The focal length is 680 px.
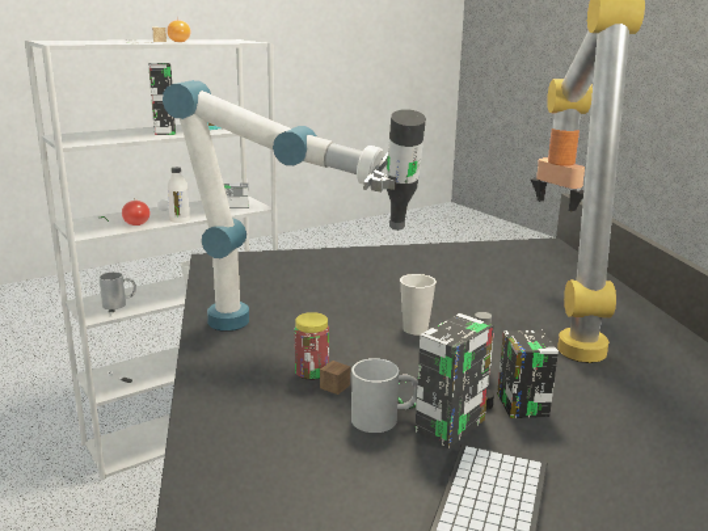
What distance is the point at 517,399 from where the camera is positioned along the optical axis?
1116 mm

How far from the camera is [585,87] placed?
1380 mm

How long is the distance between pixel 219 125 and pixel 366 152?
0.960 ft

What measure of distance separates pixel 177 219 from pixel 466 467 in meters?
1.426

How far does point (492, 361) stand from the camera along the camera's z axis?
51.62 inches

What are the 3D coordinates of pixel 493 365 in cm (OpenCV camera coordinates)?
(26.7, 19.0, 129.7)

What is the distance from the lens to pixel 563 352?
1329mm

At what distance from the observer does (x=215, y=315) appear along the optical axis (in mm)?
1409

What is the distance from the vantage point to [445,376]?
101.6cm

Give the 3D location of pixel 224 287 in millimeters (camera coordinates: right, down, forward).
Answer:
(-263, 45, 1398)

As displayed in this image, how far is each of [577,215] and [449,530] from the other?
125.4 centimetres

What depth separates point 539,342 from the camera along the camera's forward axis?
1115 millimetres

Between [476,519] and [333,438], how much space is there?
27.5 cm

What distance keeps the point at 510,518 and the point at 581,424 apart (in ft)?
0.960

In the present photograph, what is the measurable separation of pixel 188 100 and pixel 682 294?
110.9 cm

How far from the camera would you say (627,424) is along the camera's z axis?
1.117 meters

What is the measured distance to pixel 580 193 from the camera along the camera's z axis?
4.833ft

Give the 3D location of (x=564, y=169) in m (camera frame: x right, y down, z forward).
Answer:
(0.466, -0.212, 1.490)
